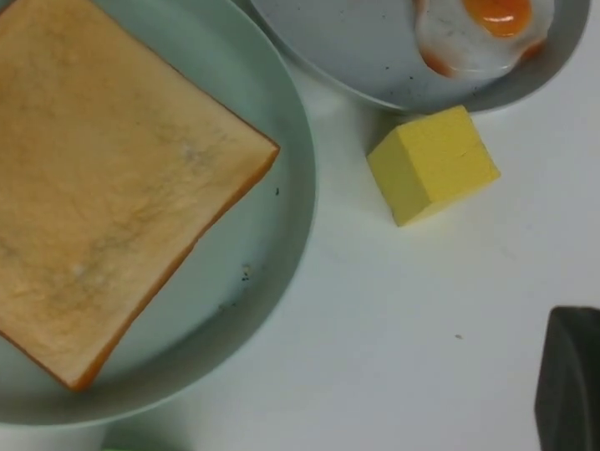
Grasp planning: width of the yellow block located at <431, 162>? 4.7 cm, roughly.
